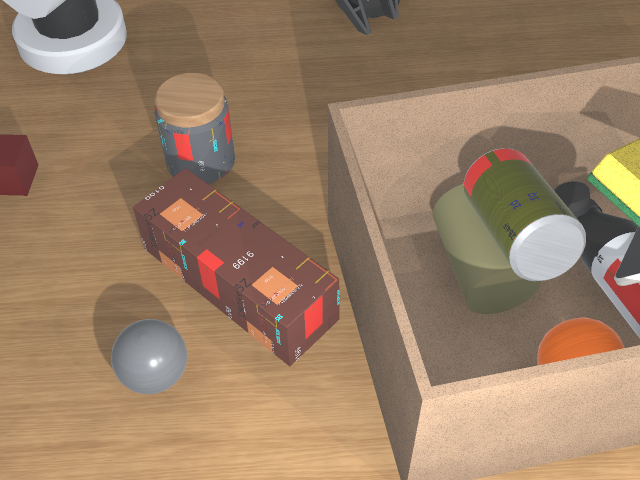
Estimate the camera's range to the cap @ (x=575, y=197). (in millimetres) A rough figure will do.
It's roughly 810 millimetres from the lens.

Which one is farther, camera-wise: the box @ (x=239, y=265) or the spot at pixel (x=590, y=398)?
The farther one is the box @ (x=239, y=265).

From this vantage point, how far off is the can @ (x=524, y=215)? (in millimetres) A rough figure will do.
663 millimetres.

The spot at pixel (x=195, y=269) closer than 1000 millimetres to the lens?
yes

